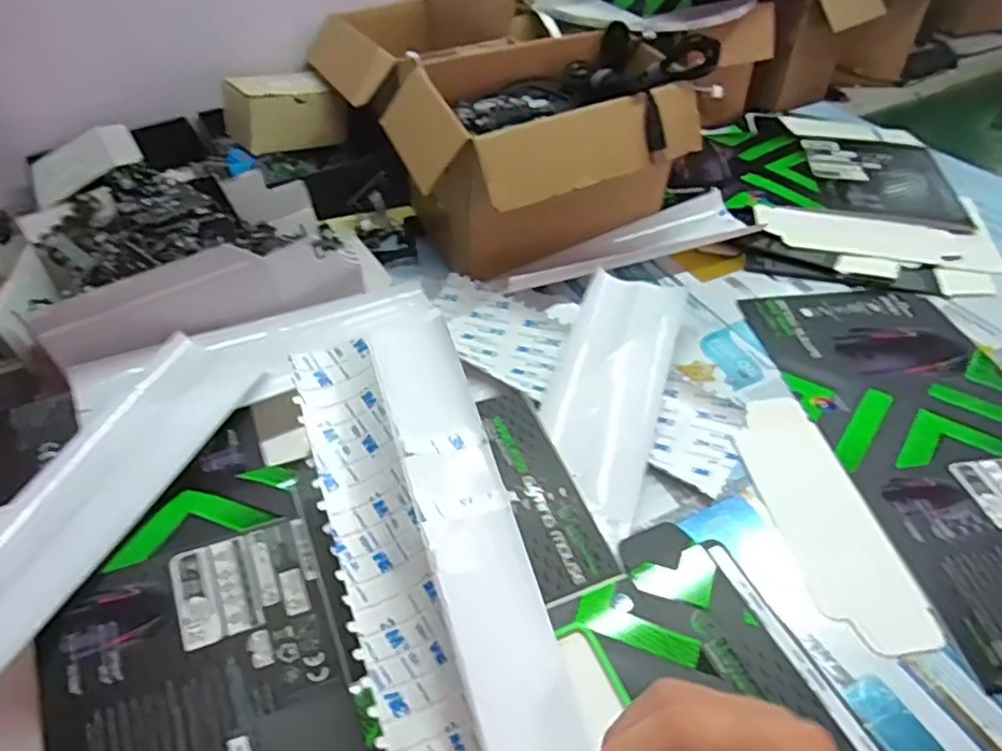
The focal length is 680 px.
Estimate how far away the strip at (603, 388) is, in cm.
52.4
